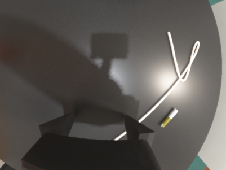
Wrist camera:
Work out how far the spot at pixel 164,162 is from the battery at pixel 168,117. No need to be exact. 182 mm
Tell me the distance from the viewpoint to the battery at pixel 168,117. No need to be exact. 173 mm
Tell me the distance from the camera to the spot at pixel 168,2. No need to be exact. 141 mm
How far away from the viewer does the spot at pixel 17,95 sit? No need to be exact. 152 mm
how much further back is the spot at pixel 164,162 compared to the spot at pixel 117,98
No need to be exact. 47 mm
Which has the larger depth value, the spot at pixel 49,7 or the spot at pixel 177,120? The spot at pixel 177,120
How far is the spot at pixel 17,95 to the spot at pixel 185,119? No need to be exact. 399 mm
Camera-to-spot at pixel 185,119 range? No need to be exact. 189 mm
